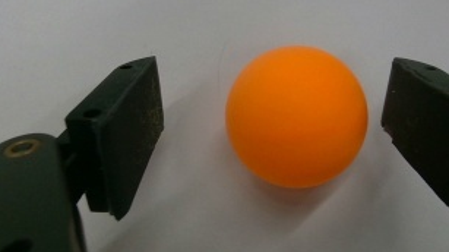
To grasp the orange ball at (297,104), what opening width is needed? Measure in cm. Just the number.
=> 3.6
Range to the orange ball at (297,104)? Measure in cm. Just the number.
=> 7.6
